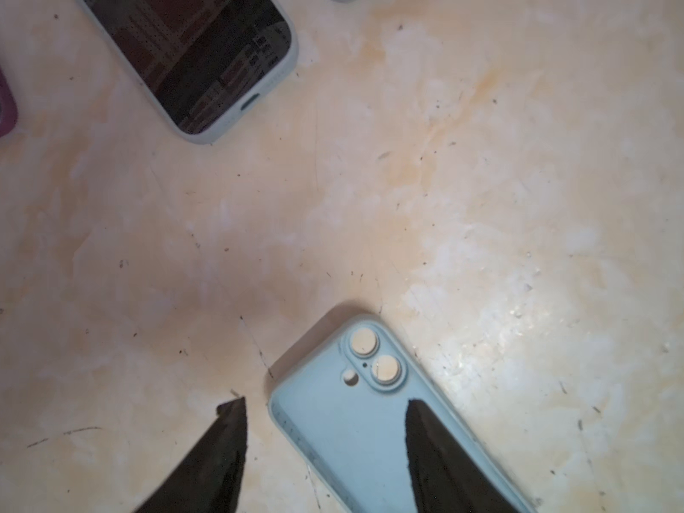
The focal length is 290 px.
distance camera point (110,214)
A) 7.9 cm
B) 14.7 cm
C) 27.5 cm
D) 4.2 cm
B
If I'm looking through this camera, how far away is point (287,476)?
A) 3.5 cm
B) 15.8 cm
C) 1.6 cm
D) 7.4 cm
B
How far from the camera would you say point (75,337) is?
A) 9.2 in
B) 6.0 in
B
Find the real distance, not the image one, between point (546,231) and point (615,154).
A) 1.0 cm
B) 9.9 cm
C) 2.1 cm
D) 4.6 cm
D
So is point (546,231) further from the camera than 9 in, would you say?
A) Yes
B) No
B
